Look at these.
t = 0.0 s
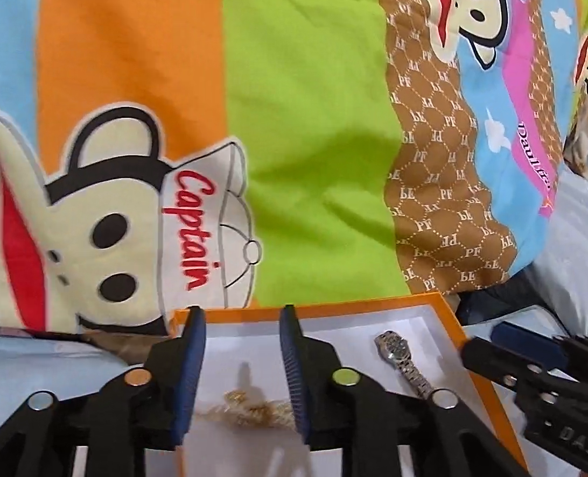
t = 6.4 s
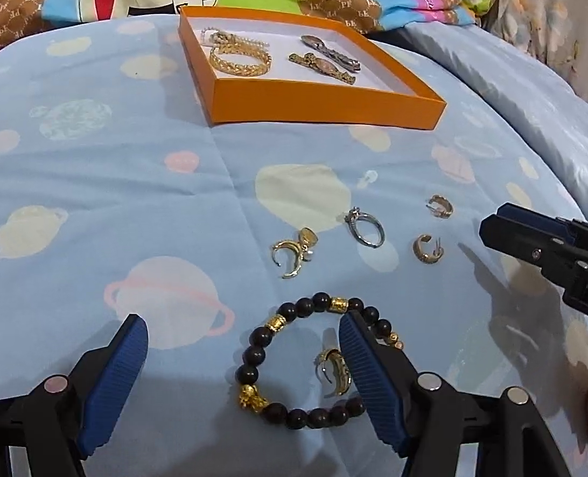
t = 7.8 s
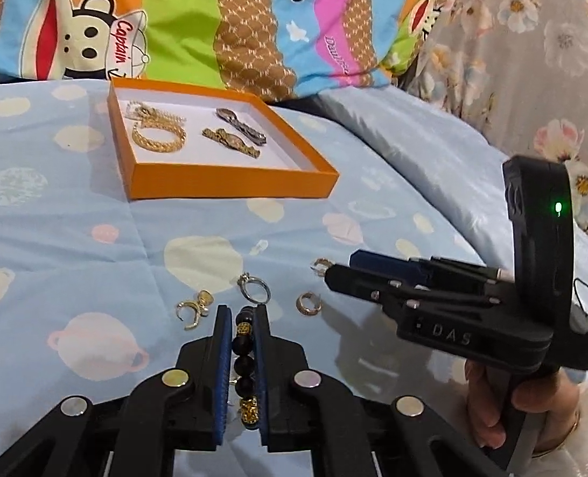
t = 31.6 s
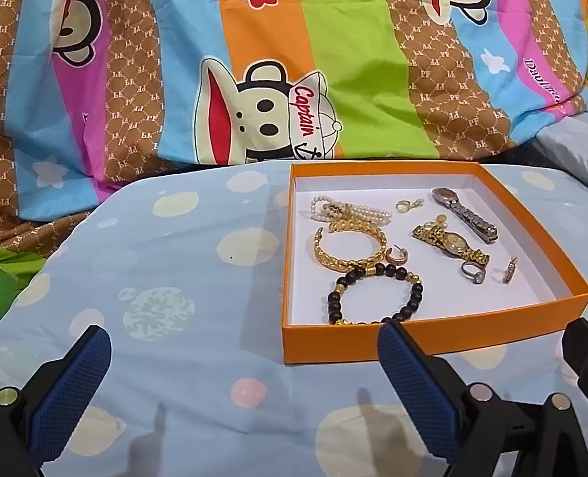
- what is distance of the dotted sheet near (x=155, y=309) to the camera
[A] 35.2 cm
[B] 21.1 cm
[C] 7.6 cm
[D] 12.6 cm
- B
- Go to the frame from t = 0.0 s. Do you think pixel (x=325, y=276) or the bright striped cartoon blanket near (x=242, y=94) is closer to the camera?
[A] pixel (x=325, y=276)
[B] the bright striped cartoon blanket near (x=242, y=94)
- B
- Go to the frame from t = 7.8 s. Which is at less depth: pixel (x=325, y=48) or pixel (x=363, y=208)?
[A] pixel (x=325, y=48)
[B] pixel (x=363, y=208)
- B
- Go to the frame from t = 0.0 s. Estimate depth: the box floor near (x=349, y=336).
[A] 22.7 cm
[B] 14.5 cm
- A
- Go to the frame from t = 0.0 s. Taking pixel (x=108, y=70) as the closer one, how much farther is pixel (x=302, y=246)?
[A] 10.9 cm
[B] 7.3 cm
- A
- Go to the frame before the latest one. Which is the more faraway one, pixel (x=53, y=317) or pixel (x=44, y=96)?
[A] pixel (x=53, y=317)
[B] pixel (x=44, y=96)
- B
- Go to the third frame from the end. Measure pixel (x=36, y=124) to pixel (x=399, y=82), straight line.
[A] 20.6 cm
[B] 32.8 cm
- B
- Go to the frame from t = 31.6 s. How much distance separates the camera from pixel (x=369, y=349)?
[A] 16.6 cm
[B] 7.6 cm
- A
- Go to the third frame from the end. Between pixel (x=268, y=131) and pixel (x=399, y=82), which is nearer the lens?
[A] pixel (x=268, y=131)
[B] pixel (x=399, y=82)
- A
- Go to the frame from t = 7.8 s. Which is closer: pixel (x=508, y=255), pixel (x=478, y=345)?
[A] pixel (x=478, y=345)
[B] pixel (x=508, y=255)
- A
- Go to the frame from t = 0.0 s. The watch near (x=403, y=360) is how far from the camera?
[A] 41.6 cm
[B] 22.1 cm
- B
